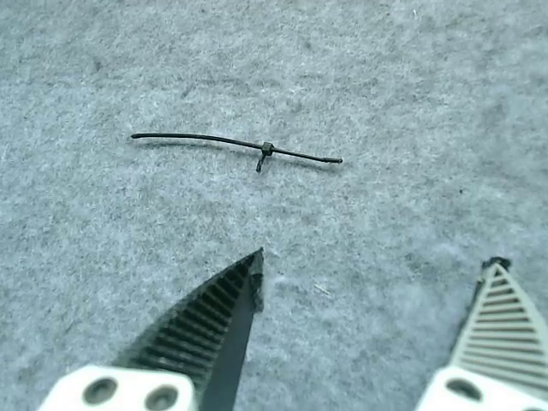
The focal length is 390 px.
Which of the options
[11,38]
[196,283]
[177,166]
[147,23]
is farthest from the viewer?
[11,38]

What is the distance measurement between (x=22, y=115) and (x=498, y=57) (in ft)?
0.859

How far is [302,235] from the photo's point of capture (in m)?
0.162

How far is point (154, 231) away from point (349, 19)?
0.140 m

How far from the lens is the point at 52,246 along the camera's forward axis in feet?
0.657

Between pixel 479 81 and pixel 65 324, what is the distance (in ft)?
0.701

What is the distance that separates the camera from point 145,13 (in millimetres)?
235

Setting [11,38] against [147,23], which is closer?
[147,23]

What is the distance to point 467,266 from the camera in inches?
5.53

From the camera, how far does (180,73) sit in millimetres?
211

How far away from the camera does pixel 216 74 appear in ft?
0.667

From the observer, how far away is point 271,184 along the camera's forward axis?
0.174 m

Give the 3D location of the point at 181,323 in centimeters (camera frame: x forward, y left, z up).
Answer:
(9.7, 2.3, -2.9)

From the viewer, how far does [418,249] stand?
14.7 cm

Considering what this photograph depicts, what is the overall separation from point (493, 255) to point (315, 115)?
0.305 feet

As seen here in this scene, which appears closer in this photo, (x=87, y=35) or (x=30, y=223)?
(x=30, y=223)

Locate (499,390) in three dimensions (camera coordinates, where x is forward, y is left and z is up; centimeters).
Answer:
(7.0, -4.1, -3.3)

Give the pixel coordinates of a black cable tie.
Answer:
(257,147)
